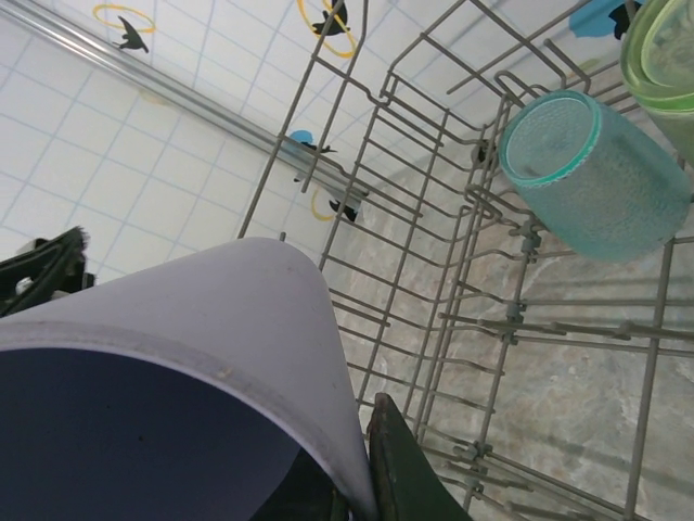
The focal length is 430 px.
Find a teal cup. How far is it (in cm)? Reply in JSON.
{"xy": [591, 179], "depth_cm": 20.8}
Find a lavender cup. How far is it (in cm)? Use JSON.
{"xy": [195, 326], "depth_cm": 6.0}
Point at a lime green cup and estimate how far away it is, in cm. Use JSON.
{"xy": [662, 54], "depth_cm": 13.3}
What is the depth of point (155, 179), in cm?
74.0
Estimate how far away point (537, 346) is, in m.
0.348
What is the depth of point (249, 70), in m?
0.658
